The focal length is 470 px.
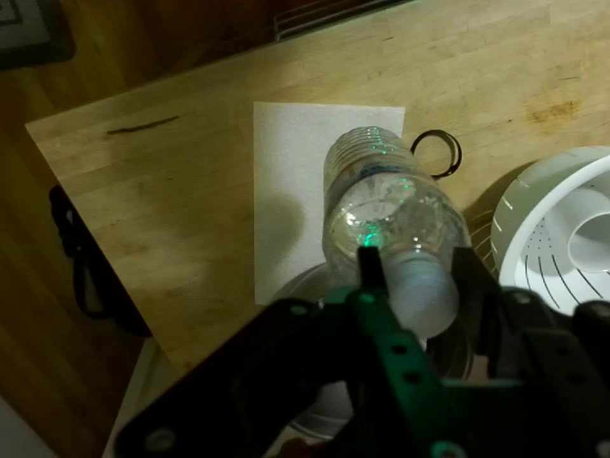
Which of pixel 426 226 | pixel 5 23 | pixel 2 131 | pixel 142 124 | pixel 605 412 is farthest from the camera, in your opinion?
pixel 2 131

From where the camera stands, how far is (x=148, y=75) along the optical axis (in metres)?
1.357

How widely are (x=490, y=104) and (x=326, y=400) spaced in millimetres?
431

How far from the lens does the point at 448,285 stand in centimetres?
15.4

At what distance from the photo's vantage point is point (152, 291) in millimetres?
635

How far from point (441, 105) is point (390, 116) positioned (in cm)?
6.2

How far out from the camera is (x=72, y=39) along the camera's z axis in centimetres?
130.6

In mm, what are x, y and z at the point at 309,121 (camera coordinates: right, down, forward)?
(6, -125, 542)

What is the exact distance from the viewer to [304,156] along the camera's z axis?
0.560m

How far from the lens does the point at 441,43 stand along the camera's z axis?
0.511 m

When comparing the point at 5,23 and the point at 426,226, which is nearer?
the point at 426,226

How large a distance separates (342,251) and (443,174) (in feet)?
1.379

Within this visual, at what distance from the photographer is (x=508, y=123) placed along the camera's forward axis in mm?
558

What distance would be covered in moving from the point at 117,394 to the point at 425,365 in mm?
2065

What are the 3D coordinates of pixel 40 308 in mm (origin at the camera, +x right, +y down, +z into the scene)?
(-933, 280, 1700)

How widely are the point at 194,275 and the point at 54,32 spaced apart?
1.032 meters

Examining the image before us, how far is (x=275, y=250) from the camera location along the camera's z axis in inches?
24.23

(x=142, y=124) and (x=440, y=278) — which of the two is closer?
(x=440, y=278)

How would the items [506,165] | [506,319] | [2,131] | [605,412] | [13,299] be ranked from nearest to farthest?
[605,412], [506,319], [506,165], [2,131], [13,299]

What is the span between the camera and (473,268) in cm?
14.6

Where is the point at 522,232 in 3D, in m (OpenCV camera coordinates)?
(0.214, 0.003, 0.449)

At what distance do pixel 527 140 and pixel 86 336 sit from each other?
169.6 cm

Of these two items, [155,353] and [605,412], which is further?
[155,353]
